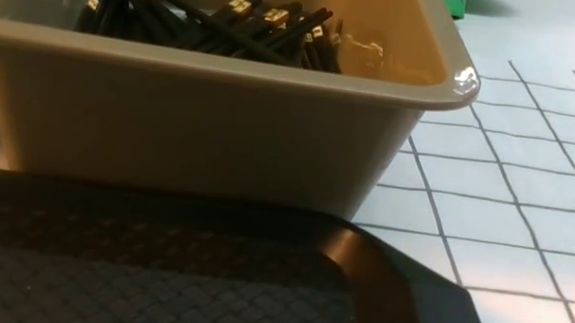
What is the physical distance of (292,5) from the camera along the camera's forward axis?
23.30 inches

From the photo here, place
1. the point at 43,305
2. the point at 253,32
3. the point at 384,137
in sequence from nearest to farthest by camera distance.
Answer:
the point at 43,305
the point at 384,137
the point at 253,32

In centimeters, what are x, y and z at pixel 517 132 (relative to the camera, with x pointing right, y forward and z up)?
(13.8, 53.5, 1.7)

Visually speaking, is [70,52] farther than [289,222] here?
No

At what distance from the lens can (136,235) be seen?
37.0cm

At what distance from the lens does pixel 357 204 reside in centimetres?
40.8

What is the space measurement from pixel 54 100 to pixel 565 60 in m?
0.413

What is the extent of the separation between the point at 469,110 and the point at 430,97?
20.8cm

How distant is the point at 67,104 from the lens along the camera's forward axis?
35.3cm

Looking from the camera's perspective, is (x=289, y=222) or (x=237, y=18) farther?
(x=237, y=18)

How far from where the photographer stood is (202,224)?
0.384 meters

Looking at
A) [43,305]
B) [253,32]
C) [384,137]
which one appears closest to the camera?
[43,305]

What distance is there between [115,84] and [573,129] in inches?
12.62

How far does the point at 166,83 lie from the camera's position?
342mm

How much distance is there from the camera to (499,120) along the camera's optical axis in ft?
1.791

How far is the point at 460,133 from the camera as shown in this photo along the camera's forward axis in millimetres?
522

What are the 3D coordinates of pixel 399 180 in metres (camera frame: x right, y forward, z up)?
(0.059, 0.464, -0.011)

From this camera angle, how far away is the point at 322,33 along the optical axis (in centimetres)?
56.0

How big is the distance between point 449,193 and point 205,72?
183mm

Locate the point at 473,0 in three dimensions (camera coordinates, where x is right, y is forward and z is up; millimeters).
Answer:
(147, 710, 127)

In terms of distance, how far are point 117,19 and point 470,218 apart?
0.254m

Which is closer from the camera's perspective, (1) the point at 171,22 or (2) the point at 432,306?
(2) the point at 432,306

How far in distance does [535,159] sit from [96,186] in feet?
0.858
